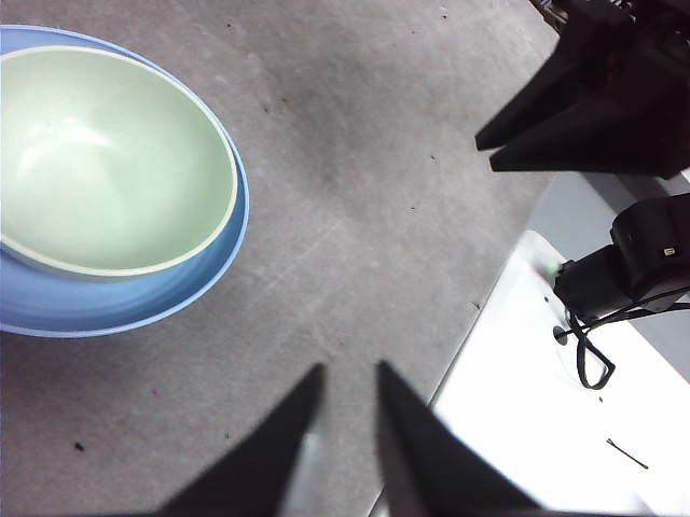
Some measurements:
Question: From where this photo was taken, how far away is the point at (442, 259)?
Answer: Estimated at 447 millimeters.

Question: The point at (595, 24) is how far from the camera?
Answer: About 236 millimeters from the camera.

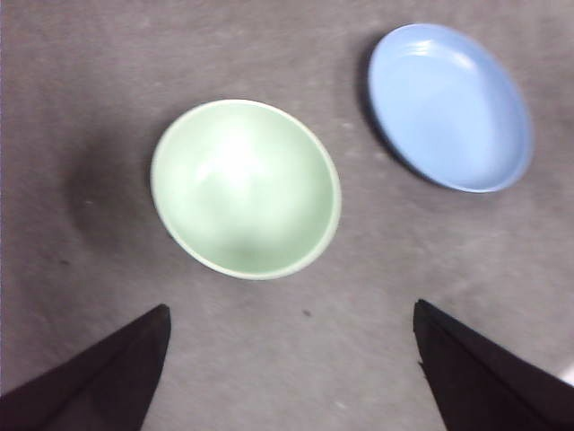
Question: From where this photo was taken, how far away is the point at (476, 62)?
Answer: Estimated at 480 millimeters.

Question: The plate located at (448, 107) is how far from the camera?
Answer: About 459 millimeters from the camera.

